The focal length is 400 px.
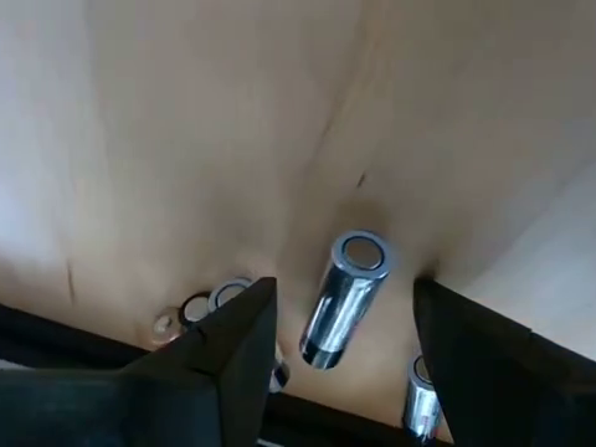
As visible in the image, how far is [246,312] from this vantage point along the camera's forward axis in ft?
0.275

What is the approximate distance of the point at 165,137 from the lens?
0.088 meters

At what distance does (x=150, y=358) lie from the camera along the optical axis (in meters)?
0.065

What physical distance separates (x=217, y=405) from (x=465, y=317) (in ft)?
0.163

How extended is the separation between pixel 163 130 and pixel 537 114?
0.073 meters

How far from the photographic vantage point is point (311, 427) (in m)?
0.168

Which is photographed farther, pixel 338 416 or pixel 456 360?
pixel 338 416

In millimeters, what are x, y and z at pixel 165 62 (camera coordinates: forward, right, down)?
(76, -25, -30)

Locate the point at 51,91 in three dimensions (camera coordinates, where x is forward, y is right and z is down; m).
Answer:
(0.086, -0.053, -0.028)

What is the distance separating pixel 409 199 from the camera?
0.284ft

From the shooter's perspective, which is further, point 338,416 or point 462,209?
point 338,416

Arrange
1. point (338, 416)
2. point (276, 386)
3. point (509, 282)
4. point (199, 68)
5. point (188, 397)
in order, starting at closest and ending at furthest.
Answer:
1. point (188, 397)
2. point (199, 68)
3. point (509, 282)
4. point (276, 386)
5. point (338, 416)

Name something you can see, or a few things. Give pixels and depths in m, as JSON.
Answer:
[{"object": "silvery battery", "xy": [340, 299], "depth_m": 0.099}]

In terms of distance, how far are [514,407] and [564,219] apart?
42 mm

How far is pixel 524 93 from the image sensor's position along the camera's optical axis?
0.066m

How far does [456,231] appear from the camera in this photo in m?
0.090

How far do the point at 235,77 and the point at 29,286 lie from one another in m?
0.132

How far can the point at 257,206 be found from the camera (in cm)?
9.8
